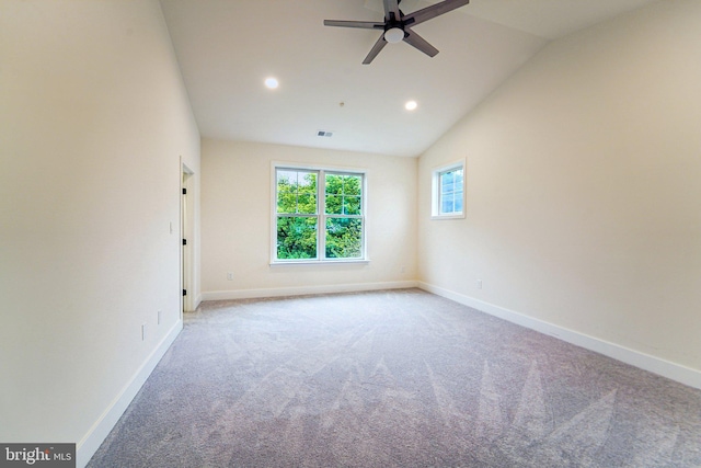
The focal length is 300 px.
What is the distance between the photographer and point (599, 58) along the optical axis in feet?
9.48

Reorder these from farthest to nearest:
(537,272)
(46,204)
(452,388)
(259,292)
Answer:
(259,292), (537,272), (452,388), (46,204)

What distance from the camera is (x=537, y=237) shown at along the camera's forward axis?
352 centimetres

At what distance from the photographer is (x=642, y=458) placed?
156cm

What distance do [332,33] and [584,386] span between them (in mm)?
3876

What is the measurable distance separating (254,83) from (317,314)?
10.0 feet

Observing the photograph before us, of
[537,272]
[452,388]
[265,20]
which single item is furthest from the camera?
[537,272]

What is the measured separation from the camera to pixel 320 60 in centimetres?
343

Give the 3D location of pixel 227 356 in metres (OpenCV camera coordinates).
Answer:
(-1.14, 1.13, 2.77)

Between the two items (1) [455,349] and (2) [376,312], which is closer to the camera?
(1) [455,349]

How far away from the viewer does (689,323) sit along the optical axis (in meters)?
2.33

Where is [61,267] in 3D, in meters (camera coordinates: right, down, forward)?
(-1.31, 0.15, 1.36)

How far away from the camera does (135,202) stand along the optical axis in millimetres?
2158

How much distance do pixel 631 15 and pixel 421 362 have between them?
3.59 m

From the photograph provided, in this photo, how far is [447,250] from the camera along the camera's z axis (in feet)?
16.6

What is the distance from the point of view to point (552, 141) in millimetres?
3332

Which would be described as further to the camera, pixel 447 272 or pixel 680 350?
pixel 447 272

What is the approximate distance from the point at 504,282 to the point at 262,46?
404cm

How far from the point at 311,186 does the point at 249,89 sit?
196cm

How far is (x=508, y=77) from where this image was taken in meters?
3.83

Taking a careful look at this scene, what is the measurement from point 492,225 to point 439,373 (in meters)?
2.42

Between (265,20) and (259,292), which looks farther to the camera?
(259,292)

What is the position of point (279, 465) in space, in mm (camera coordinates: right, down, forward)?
(-352, 1152, 1495)
